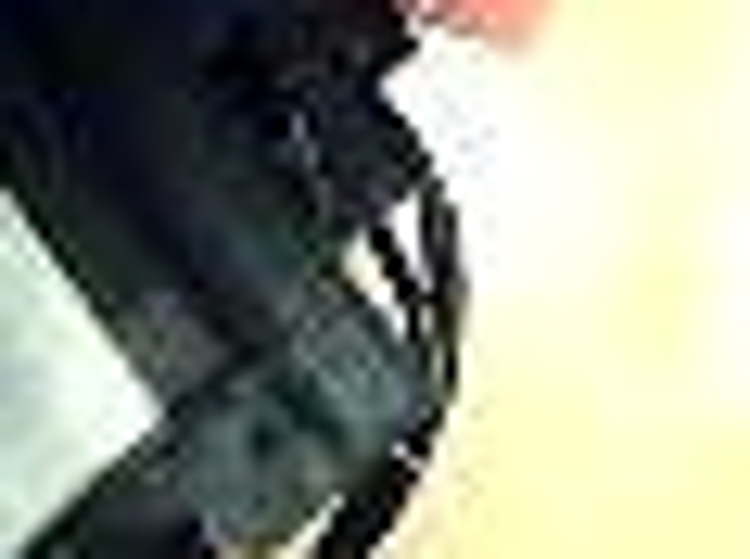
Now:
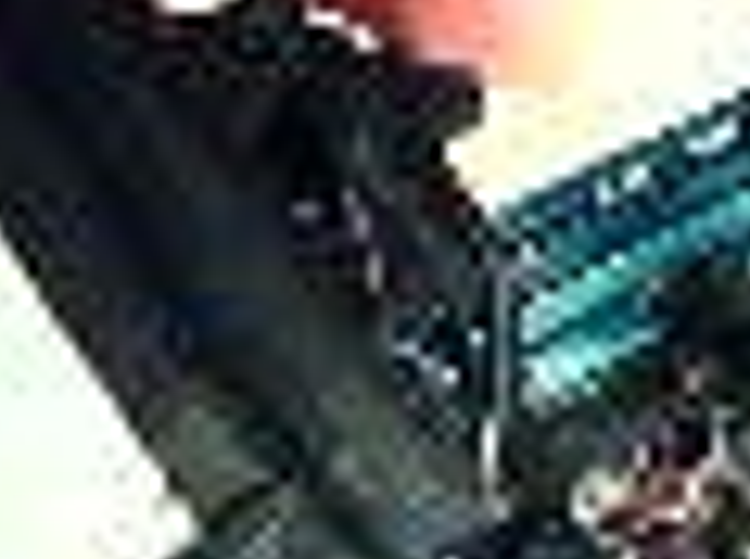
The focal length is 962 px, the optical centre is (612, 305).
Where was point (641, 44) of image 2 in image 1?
out of view
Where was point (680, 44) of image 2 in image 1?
out of view
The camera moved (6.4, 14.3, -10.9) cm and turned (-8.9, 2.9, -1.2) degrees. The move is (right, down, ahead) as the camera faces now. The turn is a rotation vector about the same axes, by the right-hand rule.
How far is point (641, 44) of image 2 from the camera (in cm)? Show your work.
In image 1: out of view, so can't triangulate
Depth ~ 30.6 cm
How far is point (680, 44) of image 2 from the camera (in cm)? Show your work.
In image 1: out of view, so can't triangulate
Depth ~ 31.1 cm
